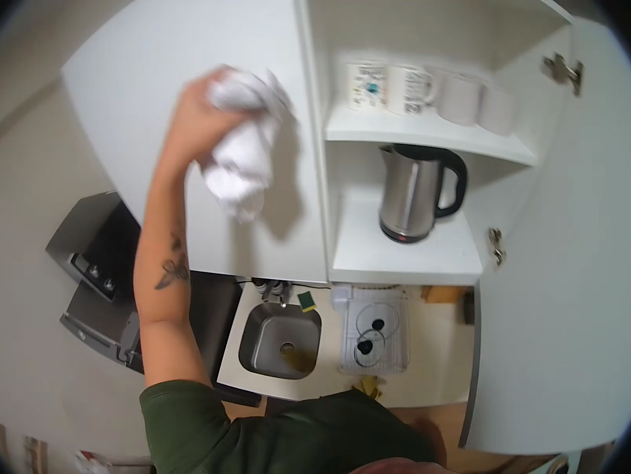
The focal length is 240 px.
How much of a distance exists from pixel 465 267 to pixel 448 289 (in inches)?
20.55

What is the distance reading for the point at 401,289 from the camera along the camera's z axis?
3.562 feet

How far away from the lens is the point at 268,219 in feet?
1.512

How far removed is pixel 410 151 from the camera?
486mm

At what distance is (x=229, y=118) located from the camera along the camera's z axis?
197 mm

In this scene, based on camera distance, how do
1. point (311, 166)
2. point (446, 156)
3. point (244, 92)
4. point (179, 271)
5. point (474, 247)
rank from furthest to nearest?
point (474, 247), point (446, 156), point (311, 166), point (179, 271), point (244, 92)

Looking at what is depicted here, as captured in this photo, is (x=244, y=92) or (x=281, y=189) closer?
(x=244, y=92)

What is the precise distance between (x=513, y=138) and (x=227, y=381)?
1.344m

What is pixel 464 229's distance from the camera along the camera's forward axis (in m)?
0.605

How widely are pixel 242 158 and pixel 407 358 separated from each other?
1.055m

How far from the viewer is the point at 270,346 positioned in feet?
4.016

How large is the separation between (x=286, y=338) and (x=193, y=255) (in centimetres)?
83.5

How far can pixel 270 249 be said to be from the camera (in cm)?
53.7

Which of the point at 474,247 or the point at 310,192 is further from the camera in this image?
the point at 474,247

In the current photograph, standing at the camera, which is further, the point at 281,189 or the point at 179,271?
the point at 281,189

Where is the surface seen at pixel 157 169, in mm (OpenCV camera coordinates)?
(-154, -67, 196)

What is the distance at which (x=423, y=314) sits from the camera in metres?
1.056

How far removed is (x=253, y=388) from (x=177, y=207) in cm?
100.4

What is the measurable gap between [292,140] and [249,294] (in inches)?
39.68

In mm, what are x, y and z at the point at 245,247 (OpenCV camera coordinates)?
(-166, 26, 559)

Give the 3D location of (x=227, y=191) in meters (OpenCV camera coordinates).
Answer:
(-0.093, -0.048, 0.241)

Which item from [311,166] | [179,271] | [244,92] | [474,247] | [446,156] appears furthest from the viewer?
[474,247]

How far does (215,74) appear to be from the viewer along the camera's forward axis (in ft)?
0.595
